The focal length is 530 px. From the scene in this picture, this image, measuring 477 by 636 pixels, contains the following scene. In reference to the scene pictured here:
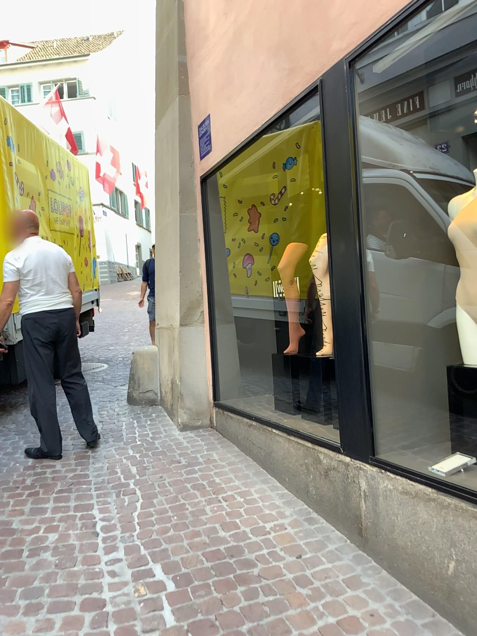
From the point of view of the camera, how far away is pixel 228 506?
113 inches

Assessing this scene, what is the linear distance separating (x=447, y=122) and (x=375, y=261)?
787 mm

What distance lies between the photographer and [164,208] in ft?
14.5

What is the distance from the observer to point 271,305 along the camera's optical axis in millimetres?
4266

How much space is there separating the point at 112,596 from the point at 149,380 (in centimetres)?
265

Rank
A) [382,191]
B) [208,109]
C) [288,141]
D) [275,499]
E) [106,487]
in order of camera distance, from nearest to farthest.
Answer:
[382,191] < [275,499] < [106,487] < [288,141] < [208,109]

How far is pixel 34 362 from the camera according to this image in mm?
3600

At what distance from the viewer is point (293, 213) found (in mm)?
3959

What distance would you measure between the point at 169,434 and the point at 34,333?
1.24 metres

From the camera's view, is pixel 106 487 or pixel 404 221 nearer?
pixel 404 221

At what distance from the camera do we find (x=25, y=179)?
481cm

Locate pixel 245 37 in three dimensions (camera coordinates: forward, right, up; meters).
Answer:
(3.27, 0.04, 1.72)

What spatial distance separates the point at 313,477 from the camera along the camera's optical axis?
2.79 m

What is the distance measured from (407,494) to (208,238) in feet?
8.74

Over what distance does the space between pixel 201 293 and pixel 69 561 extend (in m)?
2.27

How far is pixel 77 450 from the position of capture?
3.74 metres

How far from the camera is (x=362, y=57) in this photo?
2.33 meters

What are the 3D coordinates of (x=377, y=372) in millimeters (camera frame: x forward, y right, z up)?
(2398, 626, -256)

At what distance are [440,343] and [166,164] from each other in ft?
8.89

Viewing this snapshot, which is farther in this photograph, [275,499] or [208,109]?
[208,109]

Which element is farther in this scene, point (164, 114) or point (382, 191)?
point (164, 114)

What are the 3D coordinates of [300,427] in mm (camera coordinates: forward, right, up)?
(3006, 347, -631)

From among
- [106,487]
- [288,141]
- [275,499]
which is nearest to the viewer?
[275,499]
